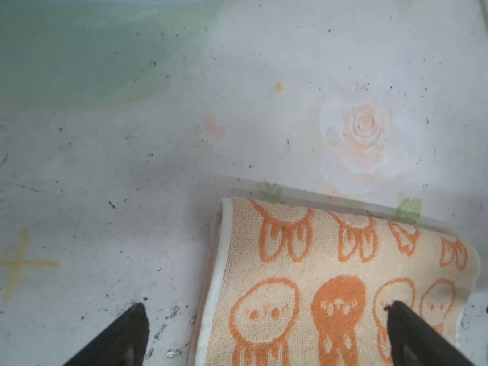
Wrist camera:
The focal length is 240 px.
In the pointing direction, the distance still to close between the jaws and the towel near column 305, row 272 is 0.061 m.
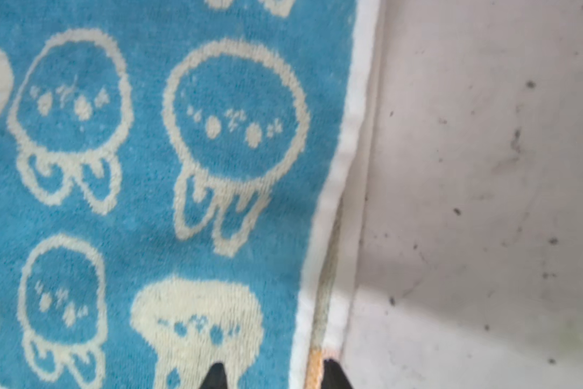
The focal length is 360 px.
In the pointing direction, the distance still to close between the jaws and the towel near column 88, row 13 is 0.074 m.
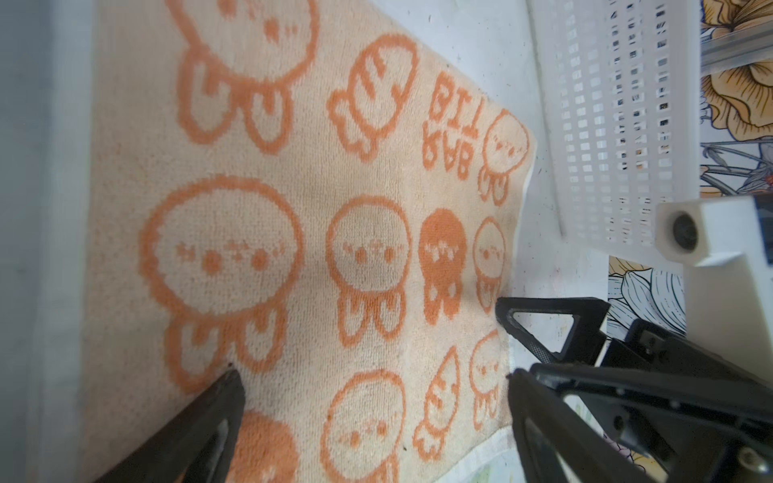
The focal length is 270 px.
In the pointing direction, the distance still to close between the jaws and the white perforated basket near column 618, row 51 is 0.192 m.
